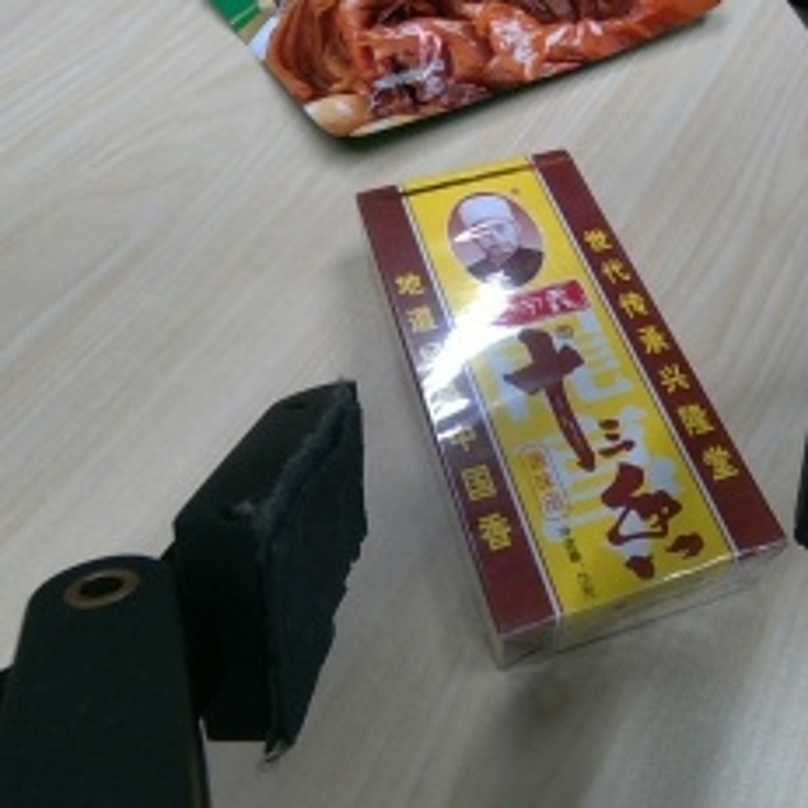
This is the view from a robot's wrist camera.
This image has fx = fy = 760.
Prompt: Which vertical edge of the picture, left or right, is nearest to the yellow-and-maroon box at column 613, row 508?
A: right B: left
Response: A: right

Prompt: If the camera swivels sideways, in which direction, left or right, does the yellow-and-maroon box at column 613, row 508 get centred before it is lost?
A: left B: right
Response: B: right

